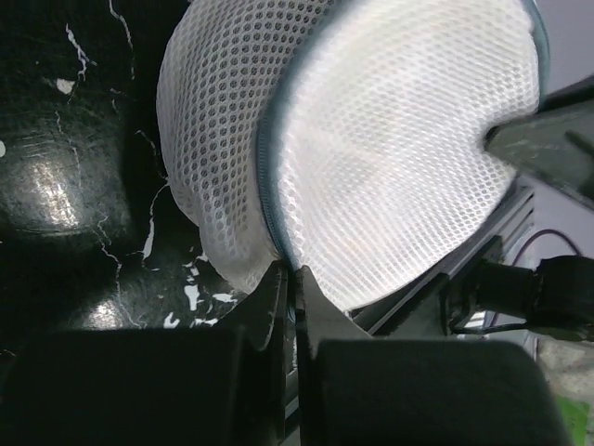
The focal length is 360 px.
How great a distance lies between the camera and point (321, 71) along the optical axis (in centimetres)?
13.1

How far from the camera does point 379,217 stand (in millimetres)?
167

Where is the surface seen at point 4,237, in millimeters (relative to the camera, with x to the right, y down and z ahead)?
(-110, 4, 133)

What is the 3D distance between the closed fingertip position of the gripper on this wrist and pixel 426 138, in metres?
0.086

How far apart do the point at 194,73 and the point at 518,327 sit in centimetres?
46.3

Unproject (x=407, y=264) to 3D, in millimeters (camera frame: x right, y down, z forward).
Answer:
(55, 19, 180)

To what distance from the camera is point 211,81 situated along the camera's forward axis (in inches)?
5.36

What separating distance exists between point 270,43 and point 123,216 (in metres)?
0.098

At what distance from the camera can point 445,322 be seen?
1.370ft

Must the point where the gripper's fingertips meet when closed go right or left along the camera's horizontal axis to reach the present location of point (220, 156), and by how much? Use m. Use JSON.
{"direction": "left", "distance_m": 0.028}

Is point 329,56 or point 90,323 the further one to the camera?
point 90,323

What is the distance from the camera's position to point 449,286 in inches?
16.43

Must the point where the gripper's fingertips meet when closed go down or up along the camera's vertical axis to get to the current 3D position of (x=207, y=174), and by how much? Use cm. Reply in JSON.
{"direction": "up", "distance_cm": 3.9}

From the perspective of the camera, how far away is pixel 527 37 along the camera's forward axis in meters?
0.161

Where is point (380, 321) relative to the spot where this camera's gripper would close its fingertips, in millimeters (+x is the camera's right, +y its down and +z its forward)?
(80, 71, 195)

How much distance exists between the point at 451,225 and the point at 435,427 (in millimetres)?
172

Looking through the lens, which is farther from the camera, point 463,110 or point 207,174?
point 463,110

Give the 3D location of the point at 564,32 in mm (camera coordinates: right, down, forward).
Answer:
(406, -295, 547)

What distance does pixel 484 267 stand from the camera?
46.0 centimetres

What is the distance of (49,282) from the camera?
0.475 feet

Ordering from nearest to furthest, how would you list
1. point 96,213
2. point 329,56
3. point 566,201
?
point 329,56
point 96,213
point 566,201

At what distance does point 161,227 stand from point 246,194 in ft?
0.206

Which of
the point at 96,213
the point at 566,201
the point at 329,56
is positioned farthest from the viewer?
the point at 566,201

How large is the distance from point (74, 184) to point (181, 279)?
67 millimetres

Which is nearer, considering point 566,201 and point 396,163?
point 396,163

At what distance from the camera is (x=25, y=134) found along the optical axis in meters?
0.135

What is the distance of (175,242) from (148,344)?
0.155m
